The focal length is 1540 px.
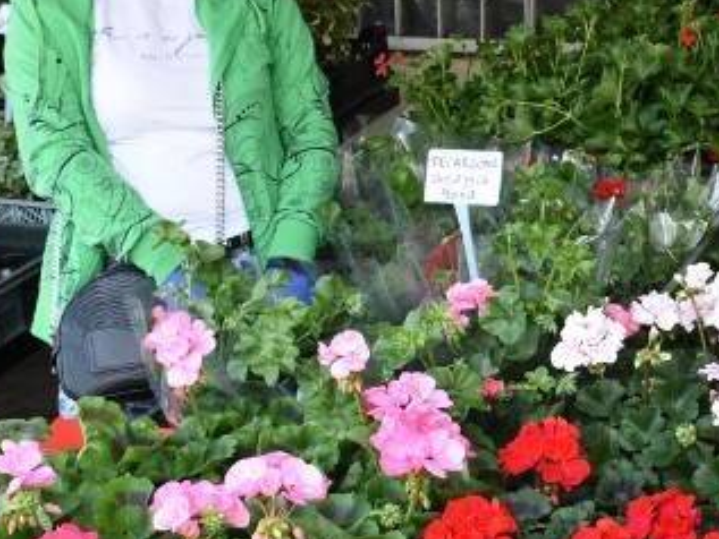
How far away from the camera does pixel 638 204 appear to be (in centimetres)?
254

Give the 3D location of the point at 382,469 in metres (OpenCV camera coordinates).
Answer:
(0.03, 0.23, 1.79)

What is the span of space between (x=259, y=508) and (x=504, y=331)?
22.8 inches

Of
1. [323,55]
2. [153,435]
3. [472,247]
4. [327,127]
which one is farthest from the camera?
[323,55]

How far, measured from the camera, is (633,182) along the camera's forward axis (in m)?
2.74

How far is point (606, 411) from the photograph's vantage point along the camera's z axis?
2120 millimetres

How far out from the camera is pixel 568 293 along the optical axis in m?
2.19

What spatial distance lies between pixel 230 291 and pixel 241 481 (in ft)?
1.85

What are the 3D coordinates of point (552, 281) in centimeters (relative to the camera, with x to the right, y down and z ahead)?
(28, 2, 223)

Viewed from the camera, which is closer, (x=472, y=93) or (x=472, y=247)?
(x=472, y=247)

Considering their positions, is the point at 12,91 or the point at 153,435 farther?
the point at 12,91

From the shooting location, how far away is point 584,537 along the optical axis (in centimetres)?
161

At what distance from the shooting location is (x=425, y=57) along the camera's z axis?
3421 mm

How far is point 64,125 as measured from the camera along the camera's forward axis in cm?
270

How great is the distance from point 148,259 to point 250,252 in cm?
25

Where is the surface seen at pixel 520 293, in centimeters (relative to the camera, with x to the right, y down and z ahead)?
(23, 3, 223)

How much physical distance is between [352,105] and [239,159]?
7.71 feet

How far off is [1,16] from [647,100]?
6.96 ft

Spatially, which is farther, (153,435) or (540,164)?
(540,164)

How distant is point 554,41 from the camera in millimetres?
3186

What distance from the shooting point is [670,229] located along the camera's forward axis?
8.23 feet

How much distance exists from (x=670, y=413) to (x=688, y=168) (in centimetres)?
89

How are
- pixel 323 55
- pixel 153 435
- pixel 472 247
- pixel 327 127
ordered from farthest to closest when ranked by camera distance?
pixel 323 55 → pixel 327 127 → pixel 472 247 → pixel 153 435
